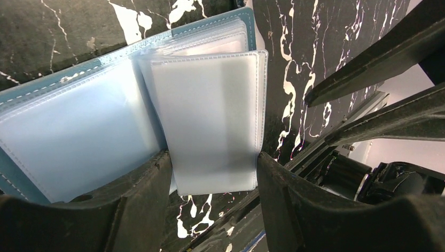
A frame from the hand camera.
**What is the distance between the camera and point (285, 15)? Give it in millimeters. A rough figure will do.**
~195 millimetres

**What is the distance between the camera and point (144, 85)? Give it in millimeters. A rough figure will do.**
~123 millimetres

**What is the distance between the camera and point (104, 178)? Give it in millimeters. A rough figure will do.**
~121 millimetres

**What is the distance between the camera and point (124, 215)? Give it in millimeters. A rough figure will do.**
~70 millimetres

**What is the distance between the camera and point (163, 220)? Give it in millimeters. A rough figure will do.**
~121 millimetres

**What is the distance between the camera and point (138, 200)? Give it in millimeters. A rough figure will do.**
~82 millimetres

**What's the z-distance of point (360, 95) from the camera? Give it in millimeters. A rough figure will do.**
~419 millimetres

